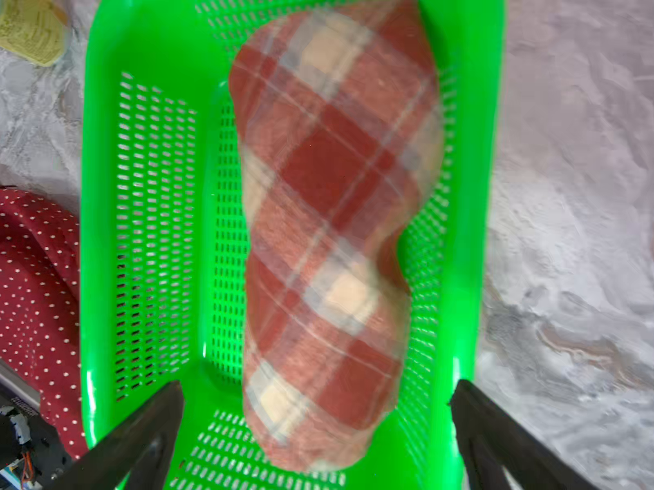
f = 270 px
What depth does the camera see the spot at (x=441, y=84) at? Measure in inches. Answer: ~6.2 inches
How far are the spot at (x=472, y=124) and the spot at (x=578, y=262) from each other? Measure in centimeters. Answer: ~16.3 centimeters
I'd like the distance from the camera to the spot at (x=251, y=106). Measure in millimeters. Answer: ~166 millimeters
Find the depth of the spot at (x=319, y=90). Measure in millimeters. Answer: ~155 millimeters
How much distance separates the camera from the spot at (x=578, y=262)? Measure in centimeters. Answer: ~22.5 centimeters
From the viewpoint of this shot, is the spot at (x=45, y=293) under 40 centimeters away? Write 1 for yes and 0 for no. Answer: 1
